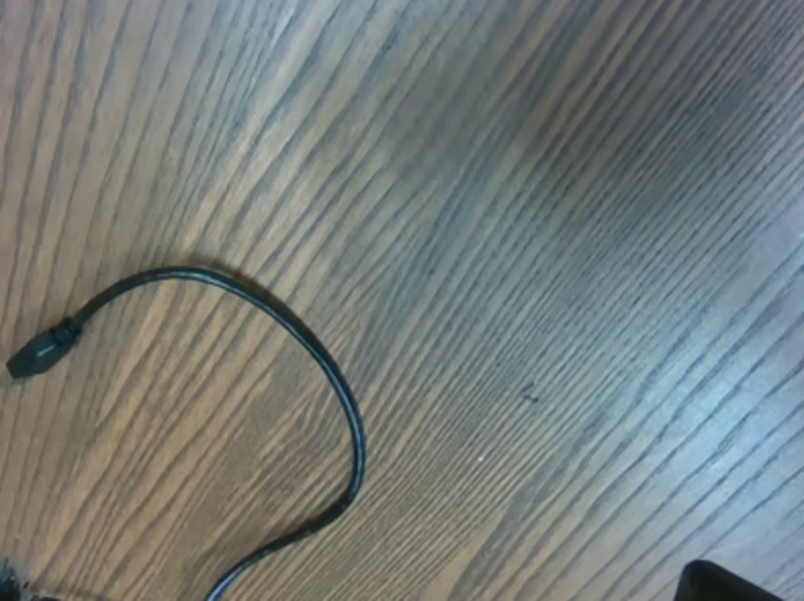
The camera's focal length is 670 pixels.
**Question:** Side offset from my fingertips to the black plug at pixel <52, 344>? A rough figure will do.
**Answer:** It's 0.13 metres to the left.

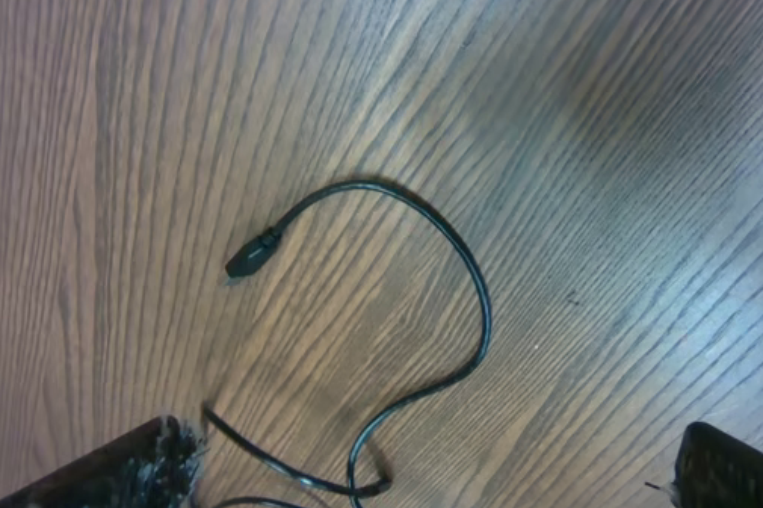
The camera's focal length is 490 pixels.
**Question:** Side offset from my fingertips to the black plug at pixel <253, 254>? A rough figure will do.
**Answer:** It's 0.11 metres to the left.

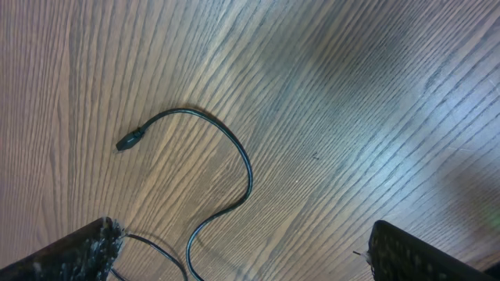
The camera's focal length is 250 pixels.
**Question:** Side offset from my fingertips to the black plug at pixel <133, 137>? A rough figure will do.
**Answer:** It's 0.13 metres to the left.

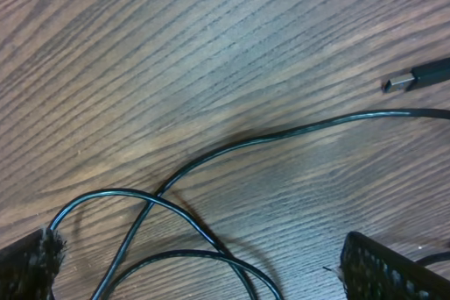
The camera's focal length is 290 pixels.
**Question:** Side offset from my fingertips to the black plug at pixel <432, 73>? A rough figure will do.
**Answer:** It's 0.13 metres to the right.

